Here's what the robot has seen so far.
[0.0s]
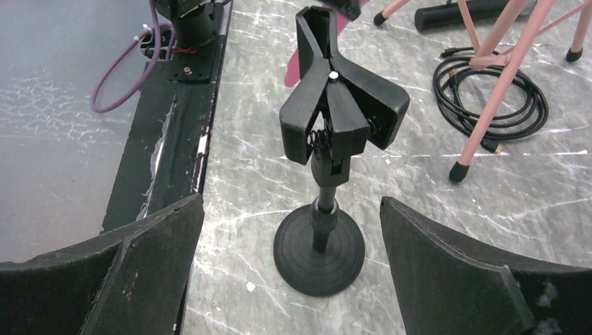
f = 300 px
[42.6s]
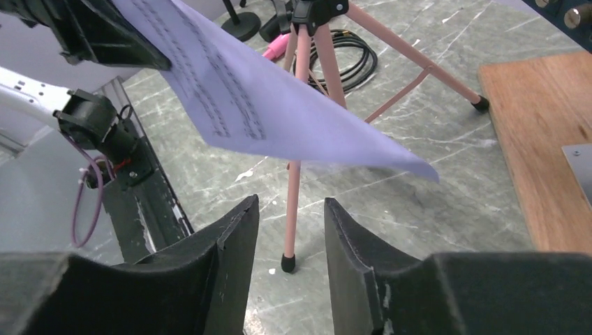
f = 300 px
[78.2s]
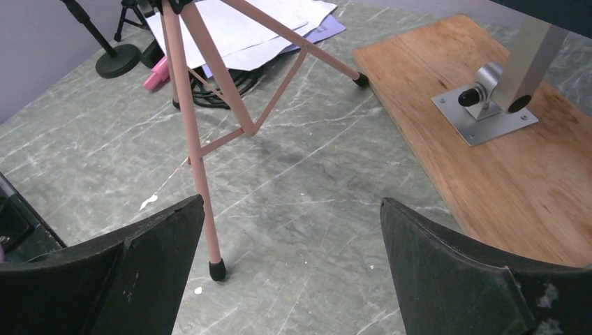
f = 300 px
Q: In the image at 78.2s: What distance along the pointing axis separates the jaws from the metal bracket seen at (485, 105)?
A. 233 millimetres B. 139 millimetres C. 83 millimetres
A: A
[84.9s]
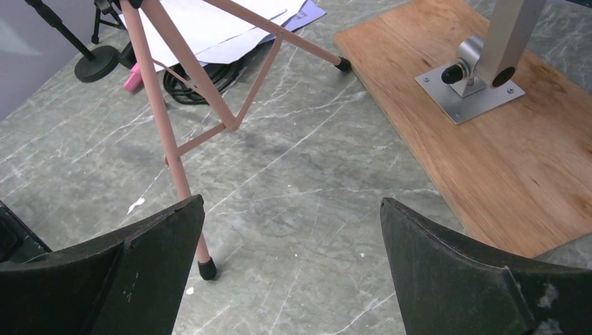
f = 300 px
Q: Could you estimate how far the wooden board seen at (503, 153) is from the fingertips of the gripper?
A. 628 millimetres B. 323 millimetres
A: B
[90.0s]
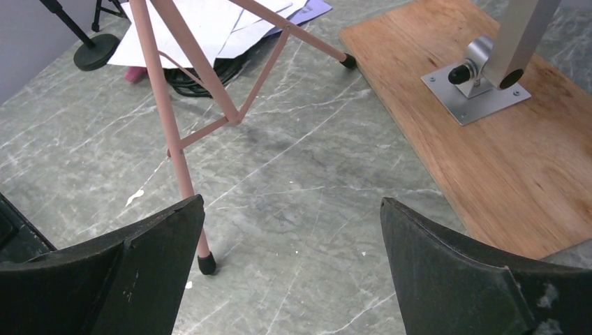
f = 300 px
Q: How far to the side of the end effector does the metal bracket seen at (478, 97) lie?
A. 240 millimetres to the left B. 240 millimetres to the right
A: B
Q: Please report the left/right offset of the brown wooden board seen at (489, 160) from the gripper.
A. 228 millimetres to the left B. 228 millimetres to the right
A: B
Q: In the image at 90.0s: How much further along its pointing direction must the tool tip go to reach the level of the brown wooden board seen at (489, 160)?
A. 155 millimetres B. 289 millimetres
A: A
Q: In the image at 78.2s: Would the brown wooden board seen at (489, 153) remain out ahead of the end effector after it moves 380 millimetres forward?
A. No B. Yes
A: A
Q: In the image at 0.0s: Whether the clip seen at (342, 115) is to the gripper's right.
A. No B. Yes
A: B
